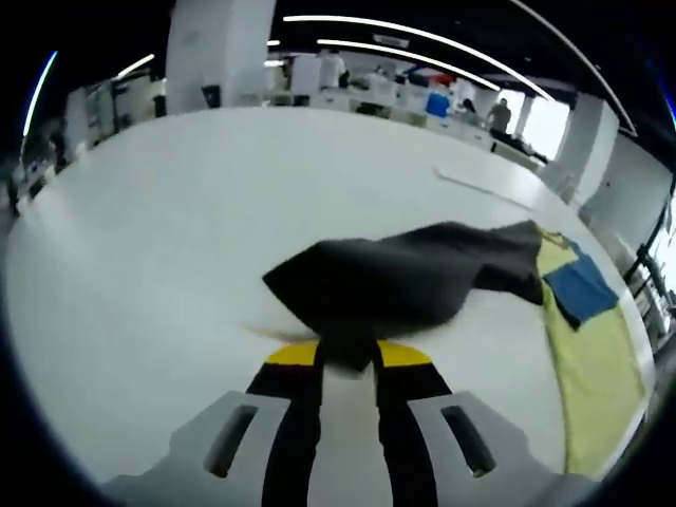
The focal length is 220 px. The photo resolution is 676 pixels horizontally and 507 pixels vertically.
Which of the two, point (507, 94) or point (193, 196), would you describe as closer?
point (193, 196)

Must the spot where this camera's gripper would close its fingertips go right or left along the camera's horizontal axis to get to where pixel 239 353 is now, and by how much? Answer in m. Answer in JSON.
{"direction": "left", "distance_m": 0.067}

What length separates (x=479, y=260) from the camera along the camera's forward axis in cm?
20.1

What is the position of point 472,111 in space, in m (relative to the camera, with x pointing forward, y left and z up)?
(3.096, -2.332, 2.562)

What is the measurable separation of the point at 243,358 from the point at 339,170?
327 millimetres

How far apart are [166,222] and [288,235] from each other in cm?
16.5

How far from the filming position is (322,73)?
184.6cm

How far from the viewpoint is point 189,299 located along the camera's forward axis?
0.470ft

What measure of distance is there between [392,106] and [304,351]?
2419 millimetres

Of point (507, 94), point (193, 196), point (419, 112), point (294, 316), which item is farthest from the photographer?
point (507, 94)

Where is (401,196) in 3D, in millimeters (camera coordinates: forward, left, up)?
(322, -82, 79)

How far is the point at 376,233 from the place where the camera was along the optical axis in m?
0.238

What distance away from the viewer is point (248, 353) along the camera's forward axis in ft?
0.407

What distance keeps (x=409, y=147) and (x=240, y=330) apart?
24.38 inches

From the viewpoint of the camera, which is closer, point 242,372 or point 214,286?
point 242,372

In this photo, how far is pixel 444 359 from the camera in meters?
0.136

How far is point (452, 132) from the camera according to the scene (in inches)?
75.26

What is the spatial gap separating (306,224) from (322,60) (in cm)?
235.7

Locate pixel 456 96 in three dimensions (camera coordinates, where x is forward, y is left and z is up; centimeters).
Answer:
(442.9, -293.5, 408.2)

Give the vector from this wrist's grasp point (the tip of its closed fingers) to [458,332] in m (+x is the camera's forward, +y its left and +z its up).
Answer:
(0.030, -0.092, -0.015)

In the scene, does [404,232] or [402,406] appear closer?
[402,406]

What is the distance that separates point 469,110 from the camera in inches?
122.94

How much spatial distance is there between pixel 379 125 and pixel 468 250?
0.731m

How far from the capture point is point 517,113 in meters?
3.611

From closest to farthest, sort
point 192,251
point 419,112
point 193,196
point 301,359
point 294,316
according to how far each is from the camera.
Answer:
point 301,359, point 294,316, point 192,251, point 193,196, point 419,112

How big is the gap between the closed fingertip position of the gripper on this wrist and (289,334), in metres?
0.039

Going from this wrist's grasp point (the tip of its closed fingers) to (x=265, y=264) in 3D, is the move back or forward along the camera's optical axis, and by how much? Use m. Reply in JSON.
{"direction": "forward", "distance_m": 0.061}
